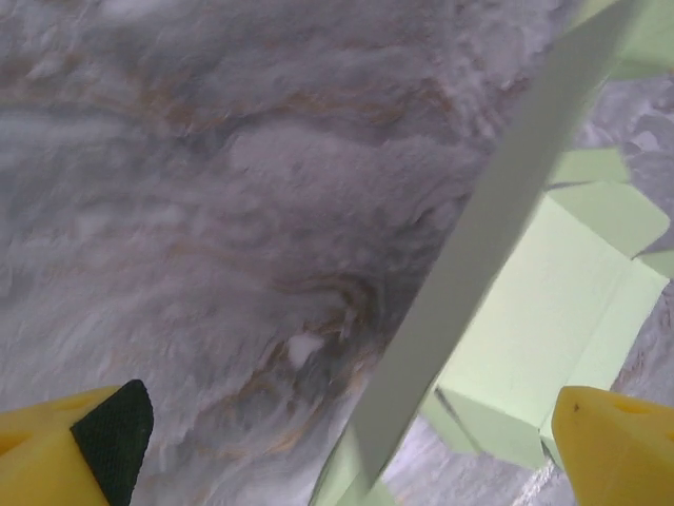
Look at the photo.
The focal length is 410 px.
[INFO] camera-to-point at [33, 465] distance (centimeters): 6.2
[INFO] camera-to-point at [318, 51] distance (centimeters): 26.9
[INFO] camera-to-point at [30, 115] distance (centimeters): 20.9
